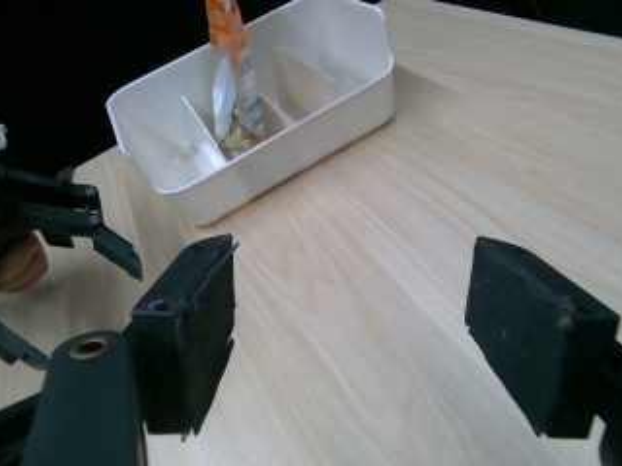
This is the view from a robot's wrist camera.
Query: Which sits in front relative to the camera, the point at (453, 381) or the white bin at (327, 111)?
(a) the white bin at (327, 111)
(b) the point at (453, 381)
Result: (b) the point at (453, 381)
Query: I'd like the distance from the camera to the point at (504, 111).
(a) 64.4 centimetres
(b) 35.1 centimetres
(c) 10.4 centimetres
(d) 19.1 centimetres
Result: (b) 35.1 centimetres
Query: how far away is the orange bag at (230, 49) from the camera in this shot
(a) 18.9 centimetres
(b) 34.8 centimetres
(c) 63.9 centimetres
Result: (b) 34.8 centimetres
